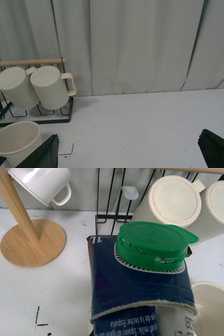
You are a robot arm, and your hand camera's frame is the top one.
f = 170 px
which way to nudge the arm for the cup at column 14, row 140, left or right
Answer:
left
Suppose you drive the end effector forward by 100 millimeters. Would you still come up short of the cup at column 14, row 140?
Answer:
Yes
